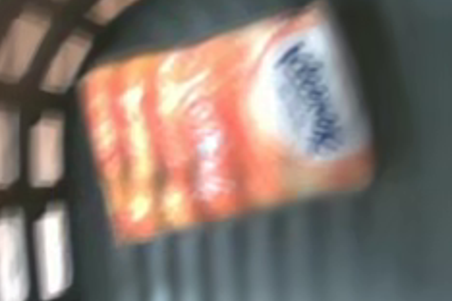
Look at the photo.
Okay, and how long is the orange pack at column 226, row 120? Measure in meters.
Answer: 0.075
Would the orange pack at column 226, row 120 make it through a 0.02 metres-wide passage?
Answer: No
